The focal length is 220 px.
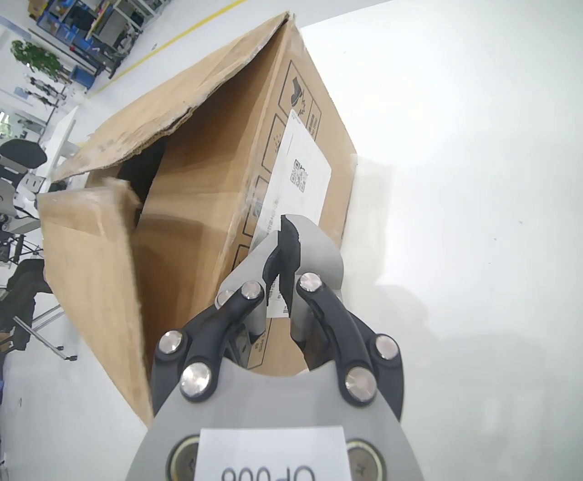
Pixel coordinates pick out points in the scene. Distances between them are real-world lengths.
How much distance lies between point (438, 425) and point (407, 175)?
0.715 feet

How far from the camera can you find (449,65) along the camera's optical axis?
21.6 centimetres

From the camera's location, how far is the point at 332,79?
11.79 inches

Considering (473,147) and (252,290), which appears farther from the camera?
(473,147)

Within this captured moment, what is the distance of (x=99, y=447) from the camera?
1292 millimetres

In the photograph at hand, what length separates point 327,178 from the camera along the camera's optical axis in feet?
0.612

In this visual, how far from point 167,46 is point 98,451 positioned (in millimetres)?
3944

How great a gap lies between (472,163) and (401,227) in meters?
0.084

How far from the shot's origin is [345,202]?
0.225m

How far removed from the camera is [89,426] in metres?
1.400

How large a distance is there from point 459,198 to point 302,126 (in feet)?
0.507

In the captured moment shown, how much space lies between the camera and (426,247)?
190 millimetres

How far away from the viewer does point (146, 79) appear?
8.138ft

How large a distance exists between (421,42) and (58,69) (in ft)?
21.310

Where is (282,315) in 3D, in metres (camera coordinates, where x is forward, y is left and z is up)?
(0.146, 0.002, -0.058)

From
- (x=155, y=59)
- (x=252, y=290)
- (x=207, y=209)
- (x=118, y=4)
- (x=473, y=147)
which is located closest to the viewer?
(x=252, y=290)

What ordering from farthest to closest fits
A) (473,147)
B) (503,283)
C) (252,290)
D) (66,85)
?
(66,85), (473,147), (503,283), (252,290)

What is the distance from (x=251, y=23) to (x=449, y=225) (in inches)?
88.83

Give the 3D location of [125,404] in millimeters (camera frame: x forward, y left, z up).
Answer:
(1268, 1004, -1102)

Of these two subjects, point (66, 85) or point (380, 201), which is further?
point (66, 85)

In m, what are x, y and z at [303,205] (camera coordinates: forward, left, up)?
(0.160, -0.013, 0.019)

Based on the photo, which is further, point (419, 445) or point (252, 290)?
point (419, 445)

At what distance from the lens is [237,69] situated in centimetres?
11.3
